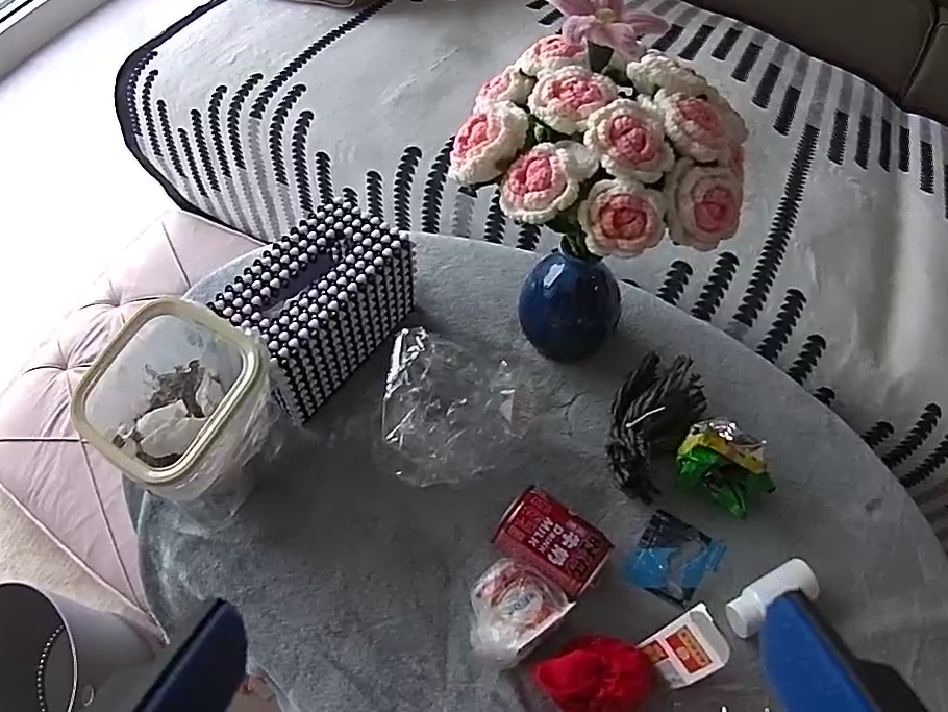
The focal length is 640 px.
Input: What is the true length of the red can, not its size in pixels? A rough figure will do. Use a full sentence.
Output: The estimate for the length of the red can is 9 centimetres.
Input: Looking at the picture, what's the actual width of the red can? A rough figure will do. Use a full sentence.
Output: Side to side, the width of the red can is about 6 centimetres.
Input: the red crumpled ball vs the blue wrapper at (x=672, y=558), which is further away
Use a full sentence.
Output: Between the blue wrapper at (x=672, y=558) and the red crumpled ball, the one that lies farther from the camera is the blue wrapper.
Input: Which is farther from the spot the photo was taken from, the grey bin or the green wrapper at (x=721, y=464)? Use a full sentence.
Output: From the camera's viewpoint, the farther of the grey bin and the green wrapper at (x=721, y=464) is the grey bin.
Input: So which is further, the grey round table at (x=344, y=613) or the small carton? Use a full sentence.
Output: Between the grey round table and the small carton, the one lying at greater depth is the grey round table.
